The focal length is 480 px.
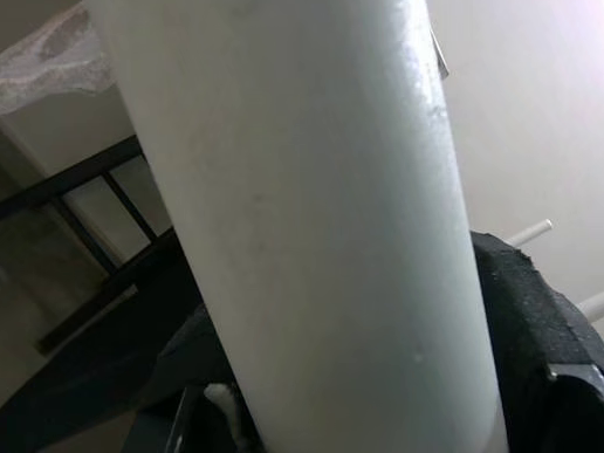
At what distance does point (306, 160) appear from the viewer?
50 mm

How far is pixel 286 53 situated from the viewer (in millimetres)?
48

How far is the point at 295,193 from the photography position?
0.051 metres

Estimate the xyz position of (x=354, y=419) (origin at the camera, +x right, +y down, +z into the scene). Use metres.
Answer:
(0.006, 0.023, 0.056)

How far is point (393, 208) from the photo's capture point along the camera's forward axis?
0.052 metres

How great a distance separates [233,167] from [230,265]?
1.1cm

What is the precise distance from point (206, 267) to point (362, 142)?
2.4cm

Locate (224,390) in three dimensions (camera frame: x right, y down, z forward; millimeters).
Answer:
(-10, 22, 65)

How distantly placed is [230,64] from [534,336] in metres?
0.050

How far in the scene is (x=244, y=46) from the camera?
0.048m

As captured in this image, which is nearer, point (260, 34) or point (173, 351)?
point (260, 34)

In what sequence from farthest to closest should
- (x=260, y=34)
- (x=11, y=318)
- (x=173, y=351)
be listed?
(x=11, y=318), (x=173, y=351), (x=260, y=34)

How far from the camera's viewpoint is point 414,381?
2.16 inches

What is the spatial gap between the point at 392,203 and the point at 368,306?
12 mm

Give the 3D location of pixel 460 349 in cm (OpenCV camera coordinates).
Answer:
(1.9, 1.5, 5.7)

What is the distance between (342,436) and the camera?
5.8 centimetres

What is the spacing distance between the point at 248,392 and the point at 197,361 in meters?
0.011

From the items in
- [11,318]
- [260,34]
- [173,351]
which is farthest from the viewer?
[11,318]

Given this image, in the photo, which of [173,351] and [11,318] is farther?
[11,318]

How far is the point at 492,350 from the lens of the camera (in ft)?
0.218

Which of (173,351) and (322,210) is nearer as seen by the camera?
(322,210)

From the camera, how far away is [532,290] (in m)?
0.067
